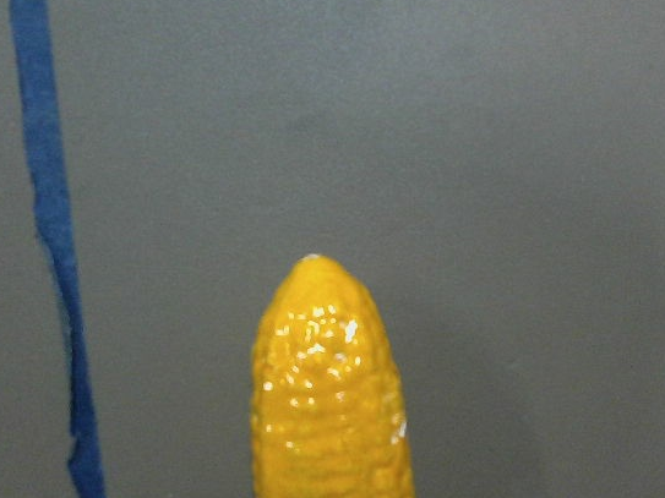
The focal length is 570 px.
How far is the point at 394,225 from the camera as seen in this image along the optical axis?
15.0cm

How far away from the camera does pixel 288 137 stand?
0.15 metres

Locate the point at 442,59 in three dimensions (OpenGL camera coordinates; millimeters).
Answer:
(30, 52, -155)

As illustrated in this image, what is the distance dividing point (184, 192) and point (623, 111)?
0.12 metres

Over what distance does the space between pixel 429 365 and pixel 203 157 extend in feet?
0.26

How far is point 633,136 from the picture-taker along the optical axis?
6.08 inches

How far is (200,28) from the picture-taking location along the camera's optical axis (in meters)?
0.15

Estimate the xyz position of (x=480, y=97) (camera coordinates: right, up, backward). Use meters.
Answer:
(0.040, 0.041, -0.155)

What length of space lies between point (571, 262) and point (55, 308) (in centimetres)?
13.8

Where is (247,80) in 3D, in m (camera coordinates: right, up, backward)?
(-0.023, 0.045, -0.153)

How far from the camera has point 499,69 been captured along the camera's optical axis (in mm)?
155

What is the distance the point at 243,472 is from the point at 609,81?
14.2 cm

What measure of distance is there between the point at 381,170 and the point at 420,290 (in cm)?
3.4

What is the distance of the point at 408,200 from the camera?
0.15m

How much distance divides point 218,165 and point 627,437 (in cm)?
13.1

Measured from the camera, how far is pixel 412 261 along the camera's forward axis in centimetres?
14.9

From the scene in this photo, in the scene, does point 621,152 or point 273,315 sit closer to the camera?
point 273,315

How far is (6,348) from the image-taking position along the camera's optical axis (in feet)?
0.49

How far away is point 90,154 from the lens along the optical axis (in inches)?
5.94

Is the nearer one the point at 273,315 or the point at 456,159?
the point at 273,315

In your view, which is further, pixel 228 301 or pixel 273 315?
pixel 228 301
